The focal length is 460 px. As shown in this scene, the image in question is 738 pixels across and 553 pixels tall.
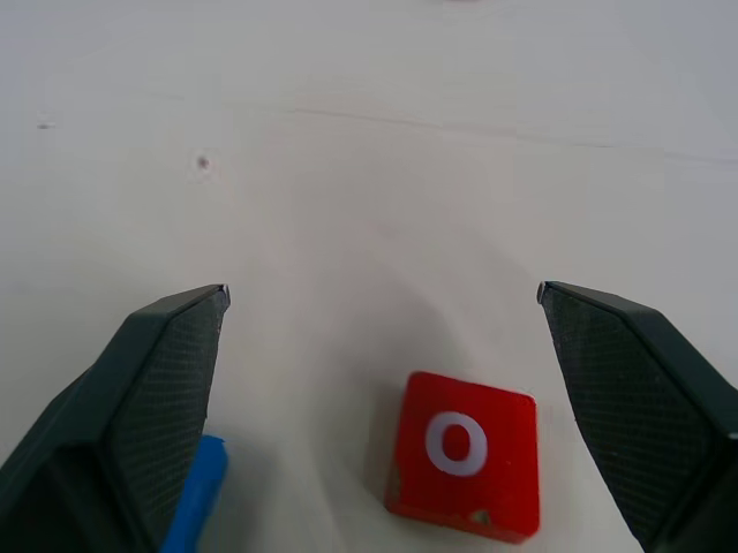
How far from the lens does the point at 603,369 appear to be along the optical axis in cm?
7.7

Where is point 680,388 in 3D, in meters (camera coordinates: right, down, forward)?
(0.042, 0.015, 0.060)

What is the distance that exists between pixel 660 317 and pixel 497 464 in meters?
0.046

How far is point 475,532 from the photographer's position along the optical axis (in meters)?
0.097

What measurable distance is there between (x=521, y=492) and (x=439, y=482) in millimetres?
17

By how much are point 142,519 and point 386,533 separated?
62 mm

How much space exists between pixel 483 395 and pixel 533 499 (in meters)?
0.023

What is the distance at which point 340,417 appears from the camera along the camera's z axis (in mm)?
118

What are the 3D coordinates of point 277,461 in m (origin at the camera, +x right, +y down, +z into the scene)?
(-0.021, 0.045, 0.111)

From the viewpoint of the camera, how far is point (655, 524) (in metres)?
0.065

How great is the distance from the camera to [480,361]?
0.414ft

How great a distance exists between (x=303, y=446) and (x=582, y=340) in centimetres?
7.0

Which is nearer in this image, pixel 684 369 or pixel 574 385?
pixel 684 369

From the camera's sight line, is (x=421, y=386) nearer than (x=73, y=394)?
No

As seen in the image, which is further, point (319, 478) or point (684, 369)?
point (319, 478)

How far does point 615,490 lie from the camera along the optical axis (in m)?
0.074

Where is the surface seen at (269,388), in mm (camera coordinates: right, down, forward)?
(-25, 30, 120)

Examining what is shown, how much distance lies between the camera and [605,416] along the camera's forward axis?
76 millimetres

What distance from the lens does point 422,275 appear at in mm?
143

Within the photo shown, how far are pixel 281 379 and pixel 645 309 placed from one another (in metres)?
0.086

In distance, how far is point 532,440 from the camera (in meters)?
0.102
